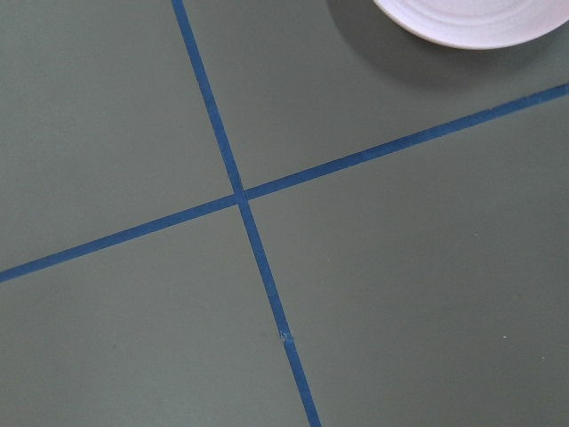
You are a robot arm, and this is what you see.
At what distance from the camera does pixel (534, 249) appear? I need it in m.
Close to 0.365 m.
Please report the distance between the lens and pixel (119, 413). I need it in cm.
It's about 39.7 cm away.
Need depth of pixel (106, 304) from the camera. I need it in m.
Around 0.394 m.
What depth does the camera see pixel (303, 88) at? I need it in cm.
Around 37.4 cm.
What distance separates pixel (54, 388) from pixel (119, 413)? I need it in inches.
Roughly 2.7 in.
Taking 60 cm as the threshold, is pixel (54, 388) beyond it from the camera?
No
